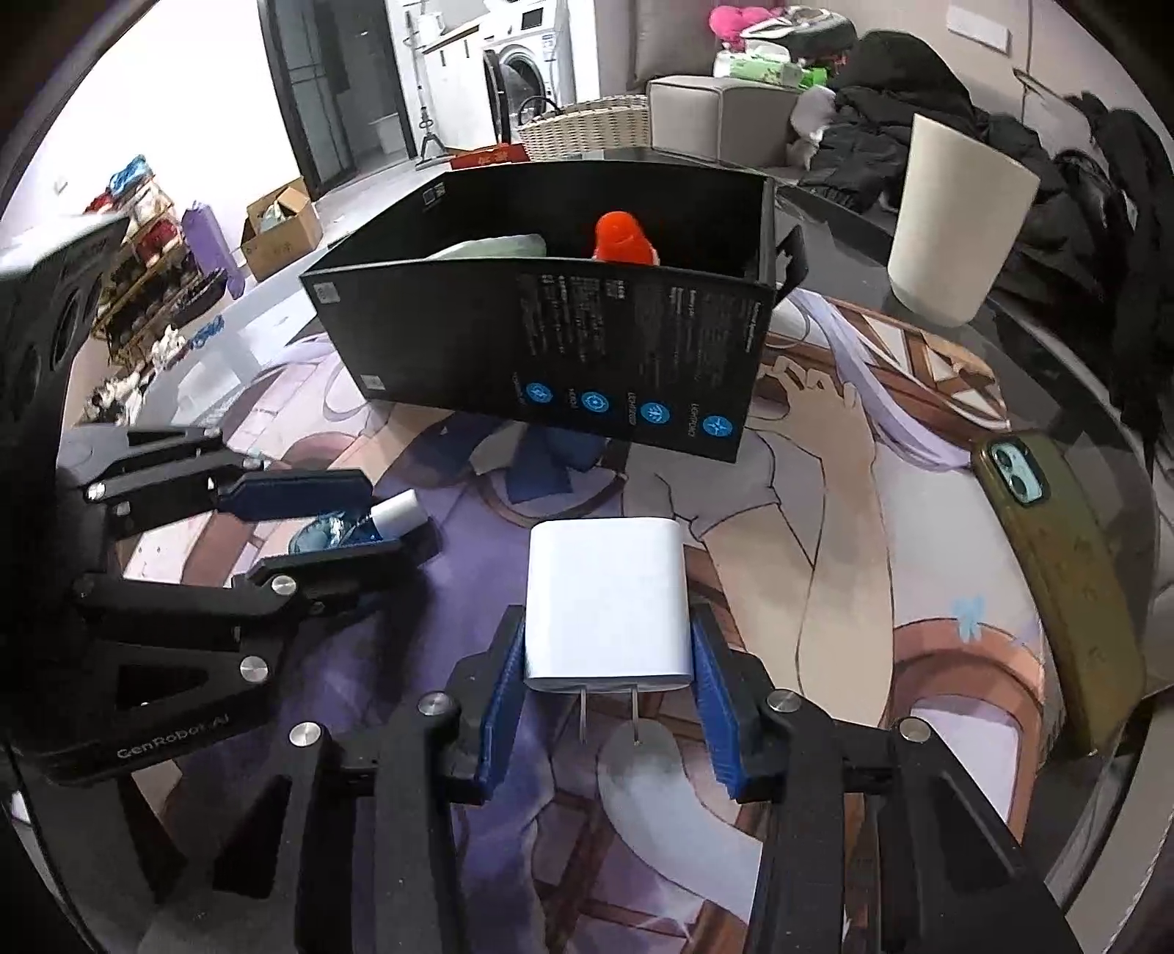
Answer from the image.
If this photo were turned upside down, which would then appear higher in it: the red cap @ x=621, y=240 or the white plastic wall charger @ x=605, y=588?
The white plastic wall charger.

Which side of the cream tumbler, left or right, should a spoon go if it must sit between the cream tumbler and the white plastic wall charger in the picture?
Left.

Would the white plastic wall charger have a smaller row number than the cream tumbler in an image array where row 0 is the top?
No.

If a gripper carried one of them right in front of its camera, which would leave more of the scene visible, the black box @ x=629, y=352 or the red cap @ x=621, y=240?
The red cap.

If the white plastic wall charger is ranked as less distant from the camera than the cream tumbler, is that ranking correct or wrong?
Correct.

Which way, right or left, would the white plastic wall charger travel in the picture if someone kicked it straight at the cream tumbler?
Right.

